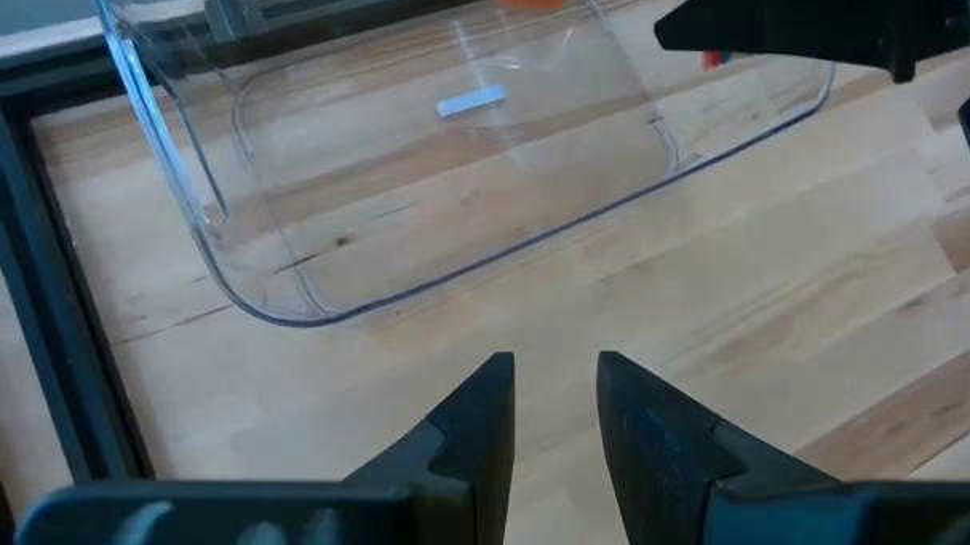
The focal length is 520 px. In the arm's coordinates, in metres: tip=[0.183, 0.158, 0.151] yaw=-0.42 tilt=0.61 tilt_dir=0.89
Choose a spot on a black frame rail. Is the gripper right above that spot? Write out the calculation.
Black frame rail: at (63, 317)
Spot straight below the gripper: (477, 399)
Error right in the picture: about -0.187 m
Error up in the picture: about 0.034 m
Picture right, in the arm's axes = (cos(yaw), sin(yaw)) = (cos(-0.42), sin(-0.42)) = (0.913, -0.408)
Picture up, in the arm's axes = (-sin(yaw), cos(yaw)) = (0.408, 0.913)
Move = error right * picture right + error up * picture up = -0.187 * (0.913, -0.408) + 0.034 * (0.408, 0.913) = (-0.157, 0.107) m
Goal = tip + move = (0.183, 0.158) + (-0.157, 0.107) = (0.026, 0.265) m
Length of the move = sqrt((-0.157)^2 + 0.107^2) = 0.190 m
Lined up (within 0.02 m)? 0.190 >= 0.02, so no
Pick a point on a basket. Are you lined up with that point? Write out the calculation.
Basket: at (481, 173)
Spot straight below the gripper: (477, 399)
Error right in the picture: about 0.000 m
Error up in the picture: about 0.125 m
Picture right, in the arm's axes = (cos(yaw), sin(yaw)) = (cos(-0.42), sin(-0.42)) = (0.913, -0.408)
Picture up, in the arm's axes = (-sin(yaw), cos(yaw)) = (0.408, 0.913)
Move = error right * picture right + error up * picture up = 0.000 * (0.913, -0.408) + 0.125 * (0.408, 0.913) = (0.051, 0.114) m
Goal = tip + move = (0.183, 0.158) + (0.051, 0.114) = (0.234, 0.272) m
Length of the move = sqrt(0.051^2 + 0.114^2) = 0.125 m
Lined up (within 0.02 m)? 0.125 >= 0.02, so no
